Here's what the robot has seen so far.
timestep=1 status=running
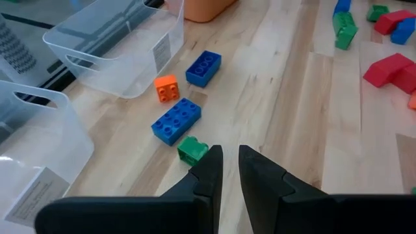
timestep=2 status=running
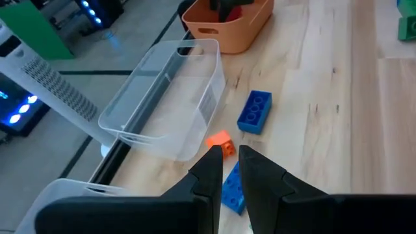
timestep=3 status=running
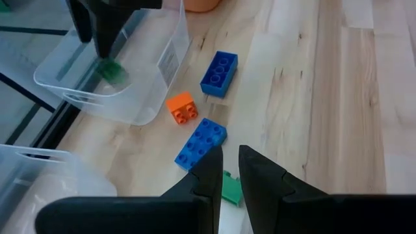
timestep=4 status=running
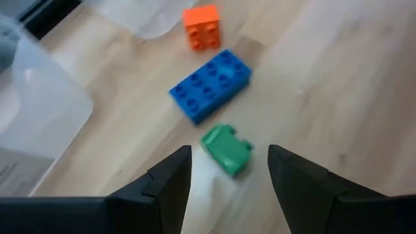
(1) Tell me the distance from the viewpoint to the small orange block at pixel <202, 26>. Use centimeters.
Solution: 18.5 centimetres.
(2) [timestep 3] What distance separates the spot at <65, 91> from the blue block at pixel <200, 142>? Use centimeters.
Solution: 17.1 centimetres.
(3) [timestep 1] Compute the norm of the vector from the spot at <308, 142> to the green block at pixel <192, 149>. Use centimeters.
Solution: 15.7 centimetres.
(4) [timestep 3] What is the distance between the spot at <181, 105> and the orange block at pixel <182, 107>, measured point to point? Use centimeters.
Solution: 0.2 centimetres.
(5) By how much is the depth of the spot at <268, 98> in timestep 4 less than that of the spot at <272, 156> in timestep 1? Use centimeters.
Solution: 8.4 centimetres.
